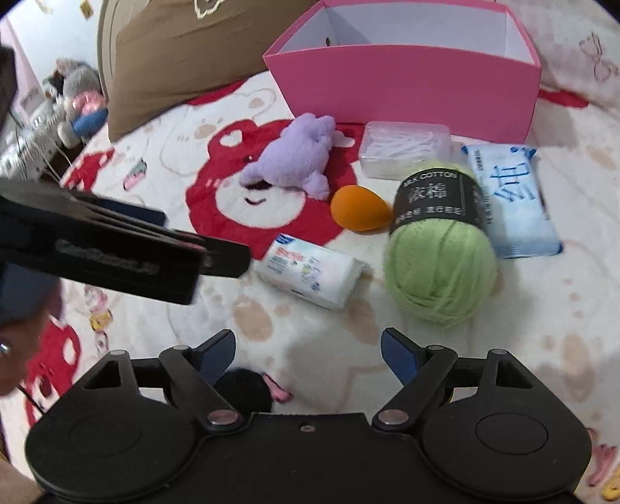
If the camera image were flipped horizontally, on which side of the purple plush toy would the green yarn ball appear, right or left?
left

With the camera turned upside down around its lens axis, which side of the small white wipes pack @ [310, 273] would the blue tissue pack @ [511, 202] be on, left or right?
left

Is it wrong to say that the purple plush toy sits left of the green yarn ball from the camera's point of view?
no

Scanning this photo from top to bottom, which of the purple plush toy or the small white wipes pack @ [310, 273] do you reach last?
the small white wipes pack

